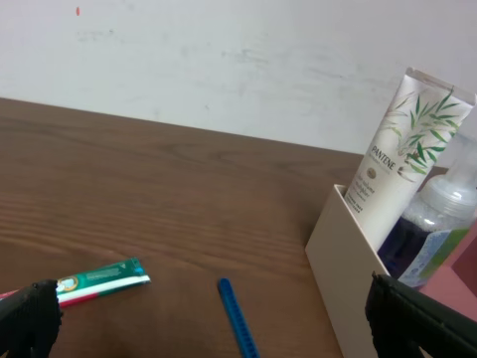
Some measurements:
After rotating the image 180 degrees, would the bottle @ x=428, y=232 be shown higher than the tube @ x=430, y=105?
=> yes
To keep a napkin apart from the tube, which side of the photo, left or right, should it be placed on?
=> left
